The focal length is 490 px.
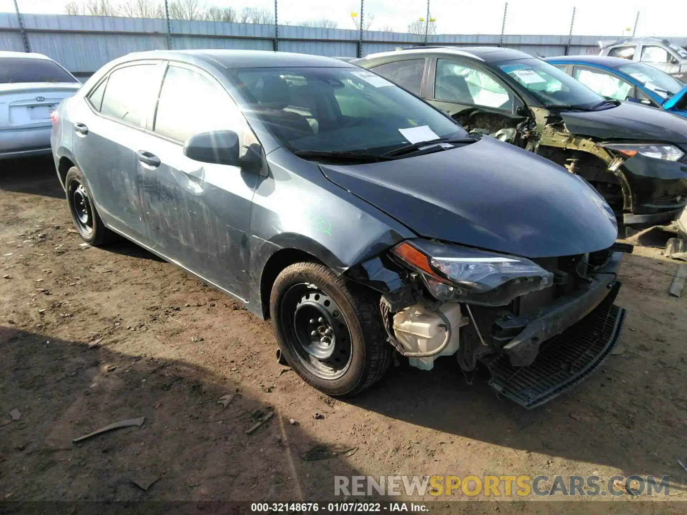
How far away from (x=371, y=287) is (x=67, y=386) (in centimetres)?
189

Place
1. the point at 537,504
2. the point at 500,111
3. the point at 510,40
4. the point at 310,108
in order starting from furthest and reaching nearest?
the point at 510,40
the point at 500,111
the point at 310,108
the point at 537,504

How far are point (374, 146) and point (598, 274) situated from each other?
1466 mm

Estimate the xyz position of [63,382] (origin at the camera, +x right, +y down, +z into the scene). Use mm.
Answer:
(-1628, 728, 2873)

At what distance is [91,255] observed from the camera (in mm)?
4633

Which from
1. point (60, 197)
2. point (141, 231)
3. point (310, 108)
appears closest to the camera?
point (310, 108)

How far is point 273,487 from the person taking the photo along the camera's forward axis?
7.22ft

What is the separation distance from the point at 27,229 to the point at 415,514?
16.5 feet

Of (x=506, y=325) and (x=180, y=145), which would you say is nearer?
(x=506, y=325)

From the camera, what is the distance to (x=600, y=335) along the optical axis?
2.93m

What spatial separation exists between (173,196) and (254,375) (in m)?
1.28

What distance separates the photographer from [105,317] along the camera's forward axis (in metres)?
3.59

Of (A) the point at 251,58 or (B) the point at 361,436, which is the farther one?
(A) the point at 251,58

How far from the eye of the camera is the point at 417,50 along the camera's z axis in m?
6.00

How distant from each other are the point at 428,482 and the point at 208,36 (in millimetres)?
13418

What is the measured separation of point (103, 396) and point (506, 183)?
99.4 inches

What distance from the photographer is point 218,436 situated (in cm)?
248

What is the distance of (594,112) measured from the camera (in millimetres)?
5133

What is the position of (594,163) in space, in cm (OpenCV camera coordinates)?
(257, -96, 504)

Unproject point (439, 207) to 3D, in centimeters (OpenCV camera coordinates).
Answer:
(46, -24, 238)

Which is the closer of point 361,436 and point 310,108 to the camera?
point 361,436

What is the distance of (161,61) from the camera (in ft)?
11.6

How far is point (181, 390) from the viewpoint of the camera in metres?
2.81
